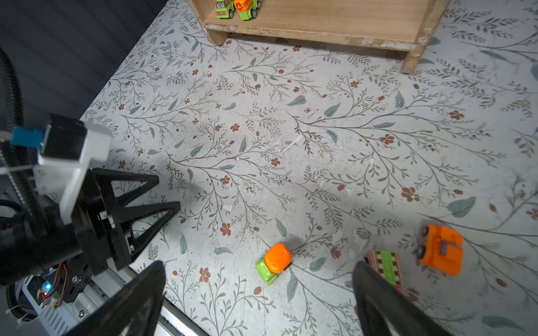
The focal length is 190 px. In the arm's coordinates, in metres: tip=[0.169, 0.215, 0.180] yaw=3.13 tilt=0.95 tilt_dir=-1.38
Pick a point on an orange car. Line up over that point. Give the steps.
Orange car: at (441, 253)
Spot straight below the gripper: (294, 265)
Gap right in the image ≈ 0.148 m
Gap up in the image ≈ 0.009 m
Image right, in the arm's axes = (cos(yaw), sin(yaw)) = (cos(3.13), sin(3.13)) = (-1.000, 0.012)
Image up, in the arm's axes = (-sin(yaw), cos(yaw)) = (-0.012, -1.000)
Move = gap right × image right + gap up × image up = 0.148 × (-1.000, 0.012) + 0.009 × (-0.012, -1.000) = (-0.148, -0.007) m
New position = tip + move = (0.169, 0.215) + (-0.148, -0.007) = (0.021, 0.208) m
Length of the move = √((-0.148)² + (-0.007)²) = 0.148 m
Already lined up (within 0.02 m)? 0.148 ≥ 0.02, so no
